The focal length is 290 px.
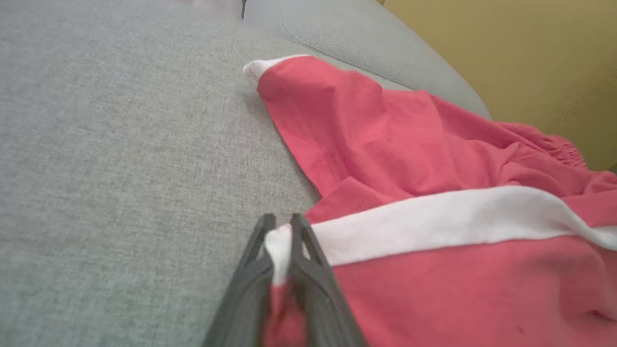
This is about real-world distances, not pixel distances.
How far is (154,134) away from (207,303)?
0.08 meters

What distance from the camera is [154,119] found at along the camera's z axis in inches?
5.29

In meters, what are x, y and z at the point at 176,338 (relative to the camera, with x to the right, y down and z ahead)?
(-0.039, 0.050, 0.079)

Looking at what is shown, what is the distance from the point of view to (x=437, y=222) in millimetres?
116

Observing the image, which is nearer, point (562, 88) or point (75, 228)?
point (75, 228)

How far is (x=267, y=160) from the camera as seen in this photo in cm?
14.7

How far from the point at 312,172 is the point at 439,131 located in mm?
102

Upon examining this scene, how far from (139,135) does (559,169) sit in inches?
10.21

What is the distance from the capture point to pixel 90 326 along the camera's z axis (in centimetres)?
7.1

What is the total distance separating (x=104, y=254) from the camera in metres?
0.09

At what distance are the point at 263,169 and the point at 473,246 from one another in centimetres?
9.6

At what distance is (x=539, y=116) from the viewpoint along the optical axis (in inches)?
27.16

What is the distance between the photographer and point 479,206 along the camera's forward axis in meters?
0.12

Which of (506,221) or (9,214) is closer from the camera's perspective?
(9,214)

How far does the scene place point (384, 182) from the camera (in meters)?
0.15

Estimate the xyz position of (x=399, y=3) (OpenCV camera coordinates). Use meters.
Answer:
(0.397, -0.742, 1.358)

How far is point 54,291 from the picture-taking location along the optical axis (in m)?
0.07

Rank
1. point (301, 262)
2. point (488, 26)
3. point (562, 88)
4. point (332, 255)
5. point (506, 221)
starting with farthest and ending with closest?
point (488, 26), point (562, 88), point (506, 221), point (332, 255), point (301, 262)

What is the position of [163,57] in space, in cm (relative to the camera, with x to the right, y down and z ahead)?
(-9.0, -7.2, 17.6)

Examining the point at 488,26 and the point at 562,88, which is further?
the point at 488,26

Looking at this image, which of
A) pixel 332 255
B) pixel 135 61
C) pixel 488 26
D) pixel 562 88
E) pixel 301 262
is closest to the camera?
pixel 301 262

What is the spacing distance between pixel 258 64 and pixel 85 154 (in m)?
0.10

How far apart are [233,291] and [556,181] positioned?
21.3cm
